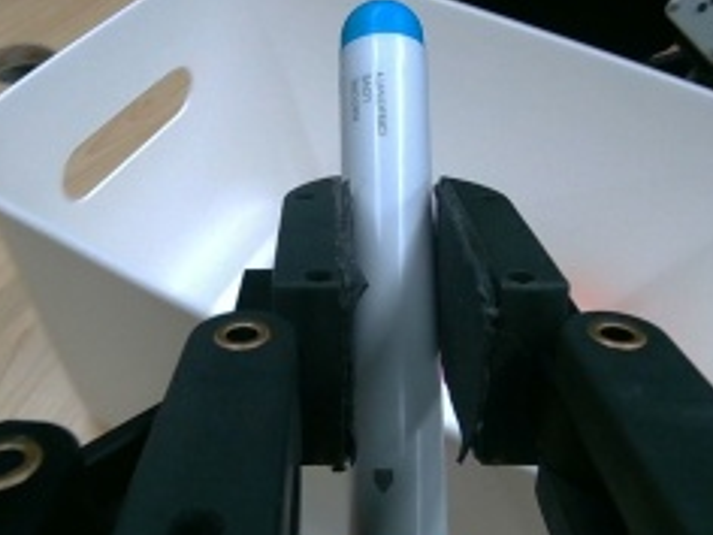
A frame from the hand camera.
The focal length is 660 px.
(1) Taking 6 cm as the threshold, is pixel (566, 491) beyond it from the camera? Yes or no?
Solution: Yes.
(2) Distance, the white marker at (385, 291) to pixel (596, 382)? (Unit: cm)
Solution: 4.3
(3) Can you tell if pixel (197, 297) is closer to the camera than pixel (394, 418)? Yes or no?
Solution: No.
